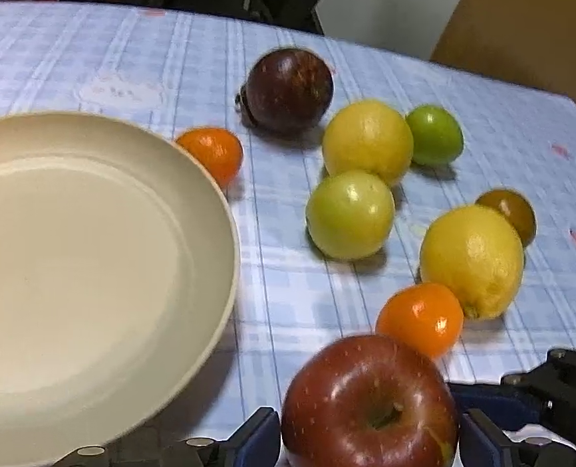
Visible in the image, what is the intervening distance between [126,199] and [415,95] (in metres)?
0.307

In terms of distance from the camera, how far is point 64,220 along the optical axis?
0.231 meters

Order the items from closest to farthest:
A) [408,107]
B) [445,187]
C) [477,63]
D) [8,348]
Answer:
[8,348] < [445,187] < [408,107] < [477,63]

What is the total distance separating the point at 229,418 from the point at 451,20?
653 millimetres

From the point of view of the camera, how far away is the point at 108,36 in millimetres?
391

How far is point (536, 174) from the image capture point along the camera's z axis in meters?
0.406

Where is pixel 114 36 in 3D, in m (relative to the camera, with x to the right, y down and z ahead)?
(-0.156, -0.175, 0.395)

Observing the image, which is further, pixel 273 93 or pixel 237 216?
pixel 273 93

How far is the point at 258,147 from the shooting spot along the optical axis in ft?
1.050

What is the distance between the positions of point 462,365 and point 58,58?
0.363m

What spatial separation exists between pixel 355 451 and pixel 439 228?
0.144 meters

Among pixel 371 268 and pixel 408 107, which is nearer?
pixel 371 268

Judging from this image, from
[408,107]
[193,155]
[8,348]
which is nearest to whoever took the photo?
[8,348]

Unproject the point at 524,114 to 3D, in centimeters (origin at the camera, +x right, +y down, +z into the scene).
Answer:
(26.3, -14.4, 51.2)

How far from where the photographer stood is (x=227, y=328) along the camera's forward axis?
21.7 cm

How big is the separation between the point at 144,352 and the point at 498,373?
0.174 m

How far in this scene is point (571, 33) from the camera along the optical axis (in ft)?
1.912

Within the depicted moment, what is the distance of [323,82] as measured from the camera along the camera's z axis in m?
0.311

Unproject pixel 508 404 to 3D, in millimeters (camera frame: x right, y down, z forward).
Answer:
(79, 62, 160)

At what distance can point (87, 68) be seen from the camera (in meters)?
0.346

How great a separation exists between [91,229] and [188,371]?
0.337ft

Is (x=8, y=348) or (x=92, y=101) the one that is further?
(x=92, y=101)

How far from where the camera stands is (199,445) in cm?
10.1
